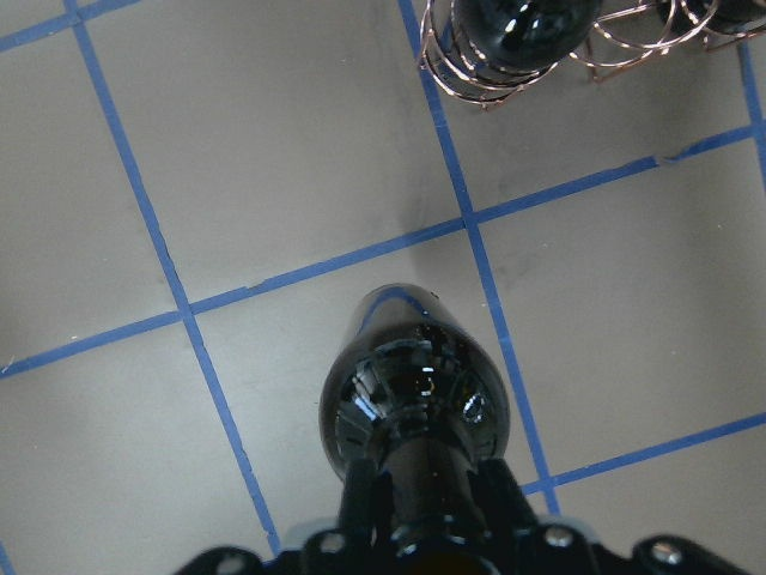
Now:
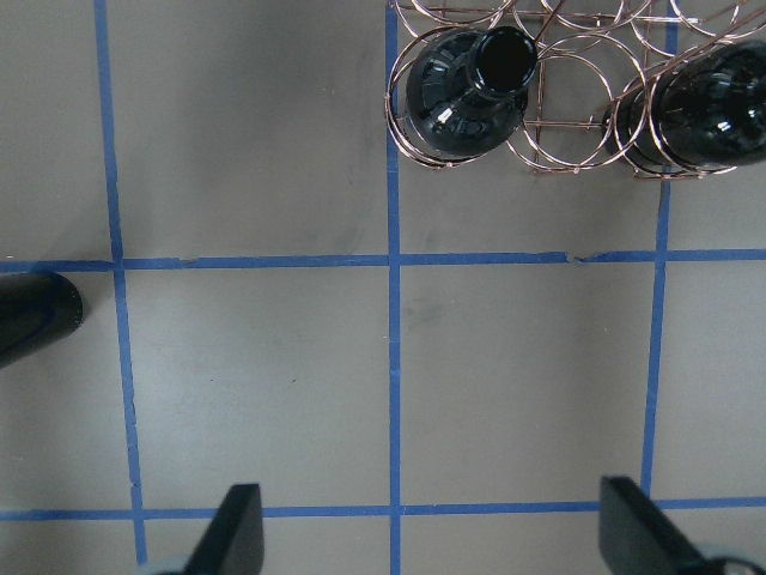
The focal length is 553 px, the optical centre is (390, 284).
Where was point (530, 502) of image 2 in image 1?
[687, 435]
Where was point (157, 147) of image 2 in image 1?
[189, 178]
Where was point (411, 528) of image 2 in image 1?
[569, 498]
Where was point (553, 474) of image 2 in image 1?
[704, 398]
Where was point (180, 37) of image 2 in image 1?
[178, 54]
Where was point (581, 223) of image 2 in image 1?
[661, 118]
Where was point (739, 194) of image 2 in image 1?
out of view
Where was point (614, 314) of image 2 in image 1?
[724, 206]
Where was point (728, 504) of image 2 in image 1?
out of view
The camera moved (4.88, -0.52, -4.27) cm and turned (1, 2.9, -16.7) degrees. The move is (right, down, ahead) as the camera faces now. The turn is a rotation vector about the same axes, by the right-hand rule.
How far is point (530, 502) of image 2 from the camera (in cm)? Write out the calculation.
Same point in image 1: (687, 435)
Lens distortion: small
Corrected for the turn = (687, 435) rotated by (-1, -2.9, 16.7) degrees = (598, 515)
Parallax in x = 598 - 530 = 68 px
Pixels from centre = 598 - 390 = 208 px
Depth = (focal length × move right - pixels from centre × move ahead) / parallax = (553 × 4.88 - 208 × (-4.27)) / 68 = (2698.64 - (-888.16)) / 68 = 3586.8 / 68 = 52.7 cm
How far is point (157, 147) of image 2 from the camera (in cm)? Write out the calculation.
Same point in image 1: (189, 178)
Lens distortion: small
Corrected for the turn = (189, 178) rotated by (-1, -2.9, 16.7) degrees = (196, 128)
Parallax in x = 196 - 157 = 39 px
Pixels from centre = 196 - 390 = -194 px
Depth = (focal length × move right - pixels from centre × move ahead) / parallax = (553 × 4.88 - (-194) × (-4.27)) / 39 = (2698.64 - 828.38) / 39 = 1870.26 / 39 = 48.0 cm
